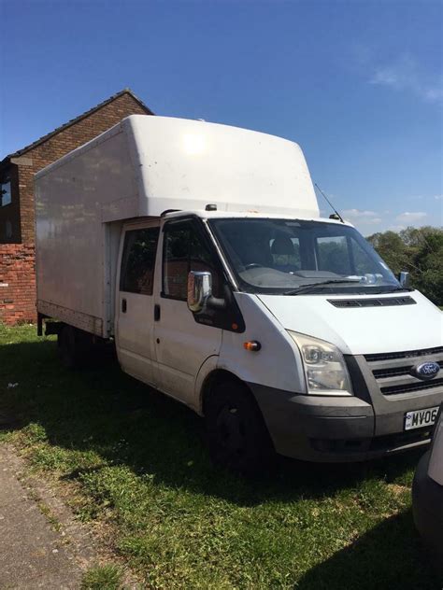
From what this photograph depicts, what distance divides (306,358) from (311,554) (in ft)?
3.87

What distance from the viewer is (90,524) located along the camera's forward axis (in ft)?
11.1

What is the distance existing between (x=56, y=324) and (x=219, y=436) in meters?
4.95

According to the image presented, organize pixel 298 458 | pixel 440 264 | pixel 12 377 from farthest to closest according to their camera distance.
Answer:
1. pixel 440 264
2. pixel 12 377
3. pixel 298 458

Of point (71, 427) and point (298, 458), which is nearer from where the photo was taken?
point (298, 458)

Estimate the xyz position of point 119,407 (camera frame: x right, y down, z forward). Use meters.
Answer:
(-1.20, 1.32, 5.75)

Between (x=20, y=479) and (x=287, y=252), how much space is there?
301cm

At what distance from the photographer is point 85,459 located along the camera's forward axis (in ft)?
14.1

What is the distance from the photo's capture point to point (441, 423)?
2283 mm

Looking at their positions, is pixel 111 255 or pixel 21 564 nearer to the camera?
pixel 21 564

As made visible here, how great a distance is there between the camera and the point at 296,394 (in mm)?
3268

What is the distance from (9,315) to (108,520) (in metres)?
10.7

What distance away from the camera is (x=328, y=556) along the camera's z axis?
2885 millimetres

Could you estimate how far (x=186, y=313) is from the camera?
434cm

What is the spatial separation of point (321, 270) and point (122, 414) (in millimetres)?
2745

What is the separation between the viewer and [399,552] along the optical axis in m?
2.88

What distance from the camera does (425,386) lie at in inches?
137

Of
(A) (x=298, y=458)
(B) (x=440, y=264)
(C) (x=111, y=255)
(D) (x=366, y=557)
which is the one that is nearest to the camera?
(D) (x=366, y=557)

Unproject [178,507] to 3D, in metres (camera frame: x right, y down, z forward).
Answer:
(-0.30, 1.48, 3.42)

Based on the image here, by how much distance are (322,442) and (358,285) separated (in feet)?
4.67

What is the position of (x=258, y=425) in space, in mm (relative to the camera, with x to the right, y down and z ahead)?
(267, 943, 3549)

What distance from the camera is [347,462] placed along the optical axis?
141 inches
